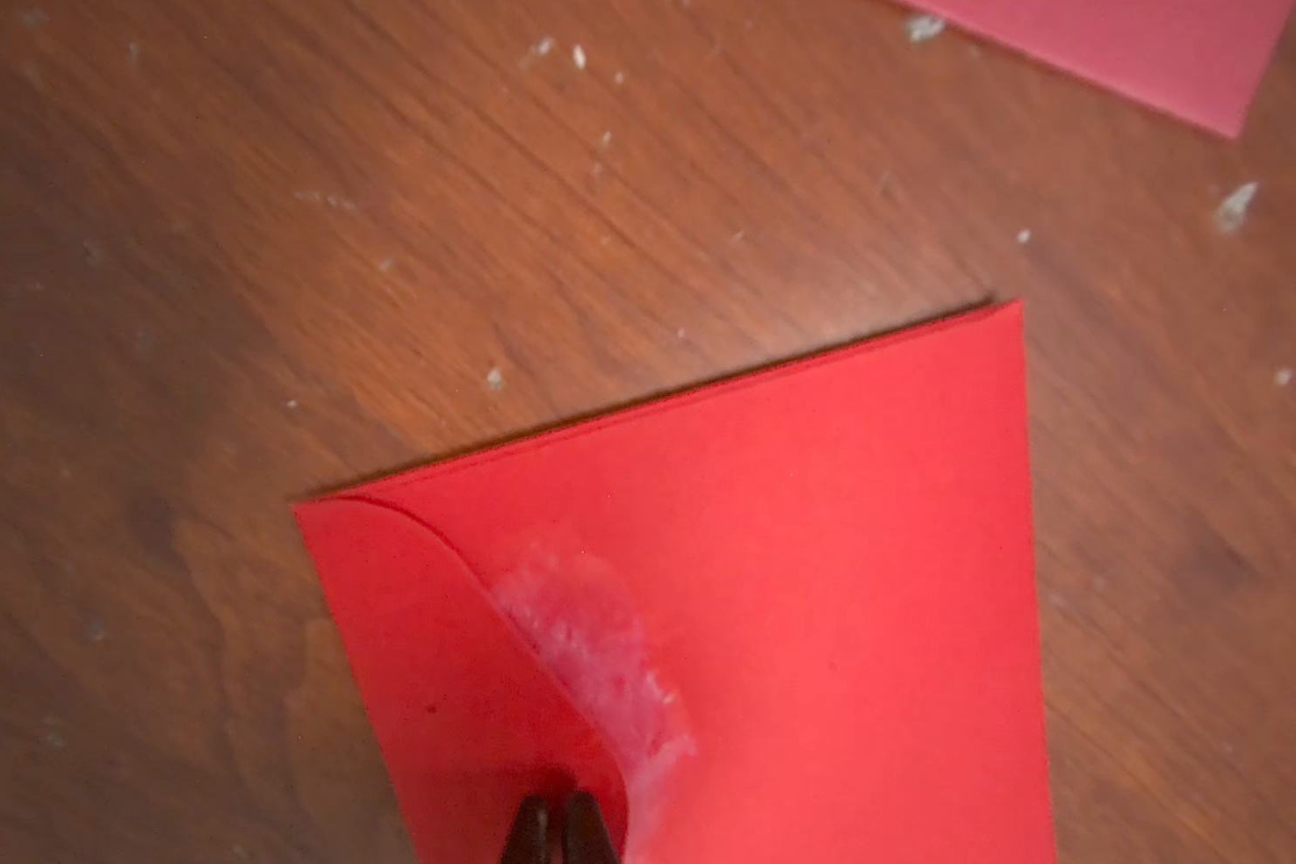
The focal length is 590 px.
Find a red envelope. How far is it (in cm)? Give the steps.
Position in the image: (700, 606)
Endpoints: (400, 799), (1036, 617)
Size in the image = sqrt((1036 - 400)^2 + (799 - 617)^2) = 662 px
Actual size ≈ 11.0 cm
Depth = focal length * actual size / size in the image = 590 * 11.0 / 662 = 9.8 cm
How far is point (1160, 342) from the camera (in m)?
0.095
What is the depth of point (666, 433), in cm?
8.9
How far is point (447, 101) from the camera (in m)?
0.080
